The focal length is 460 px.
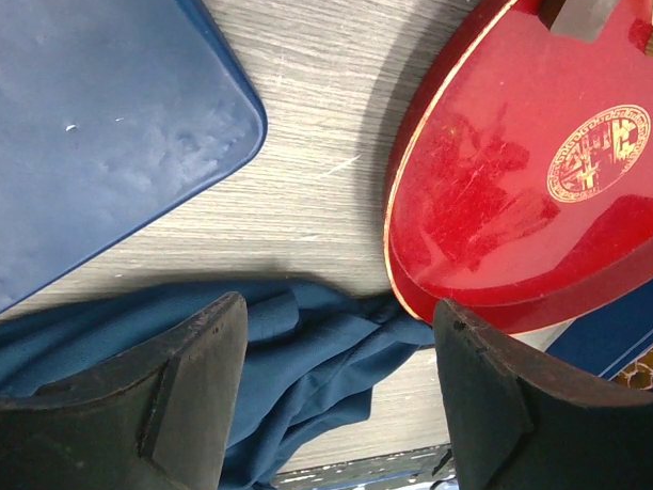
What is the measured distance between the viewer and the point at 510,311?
0.36 m

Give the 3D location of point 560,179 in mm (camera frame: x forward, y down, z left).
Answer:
(285, -41, -148)

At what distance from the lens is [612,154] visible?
0.28 m

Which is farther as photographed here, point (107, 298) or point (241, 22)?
point (107, 298)

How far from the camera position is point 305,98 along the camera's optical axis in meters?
0.20

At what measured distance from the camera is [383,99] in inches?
8.51

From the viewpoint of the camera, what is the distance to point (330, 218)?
0.848 ft

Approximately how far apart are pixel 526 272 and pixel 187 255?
252mm

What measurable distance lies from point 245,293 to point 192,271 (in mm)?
31

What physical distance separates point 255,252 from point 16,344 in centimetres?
12.7

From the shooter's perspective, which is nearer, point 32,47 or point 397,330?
point 32,47

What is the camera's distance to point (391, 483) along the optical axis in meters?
0.60

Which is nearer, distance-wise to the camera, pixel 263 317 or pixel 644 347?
pixel 263 317

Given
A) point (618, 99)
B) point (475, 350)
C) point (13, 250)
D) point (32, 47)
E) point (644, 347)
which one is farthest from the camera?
point (644, 347)

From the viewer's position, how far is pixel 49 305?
9.69 inches

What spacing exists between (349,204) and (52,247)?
14.4 cm

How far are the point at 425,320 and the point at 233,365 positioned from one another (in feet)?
0.65

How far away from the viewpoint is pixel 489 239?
309 millimetres

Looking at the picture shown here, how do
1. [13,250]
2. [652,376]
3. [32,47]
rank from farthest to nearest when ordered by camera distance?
[652,376], [13,250], [32,47]

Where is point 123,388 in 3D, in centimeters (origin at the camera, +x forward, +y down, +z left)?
(7.5, 2.3, 3.3)

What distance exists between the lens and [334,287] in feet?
0.99

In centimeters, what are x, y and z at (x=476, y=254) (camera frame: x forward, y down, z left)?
(31.6, 0.7, -10.4)
